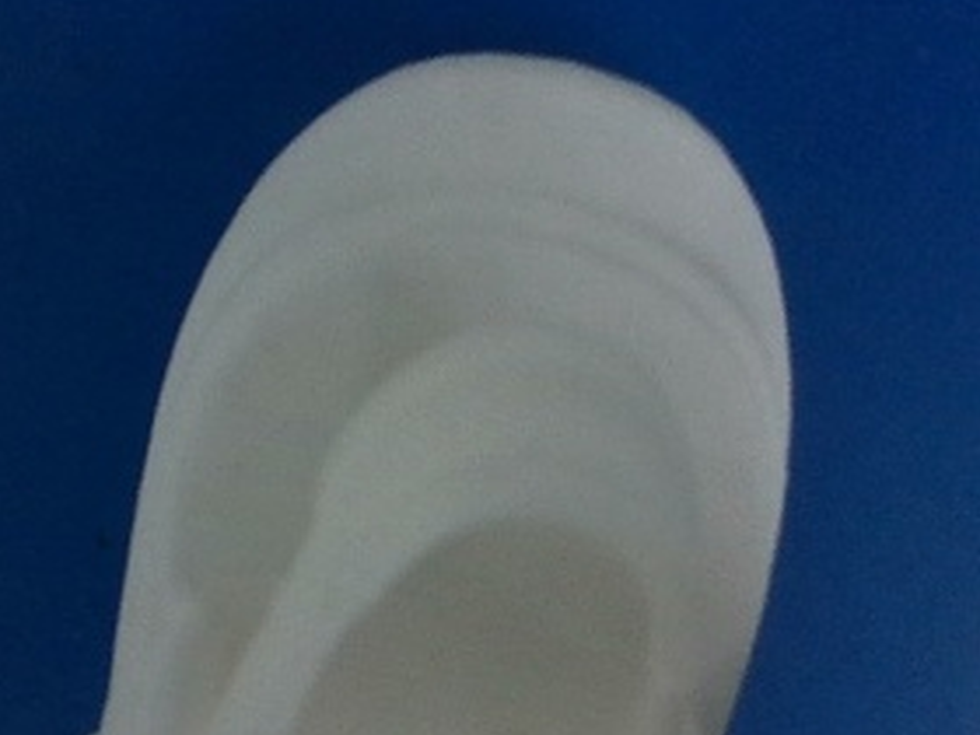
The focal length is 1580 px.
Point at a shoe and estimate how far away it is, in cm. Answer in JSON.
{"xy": [421, 582], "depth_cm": 13.1}
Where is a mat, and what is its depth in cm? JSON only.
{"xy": [946, 299], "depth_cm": 12.7}
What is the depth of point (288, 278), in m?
0.128
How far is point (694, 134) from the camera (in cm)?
12.7
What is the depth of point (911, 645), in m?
0.138
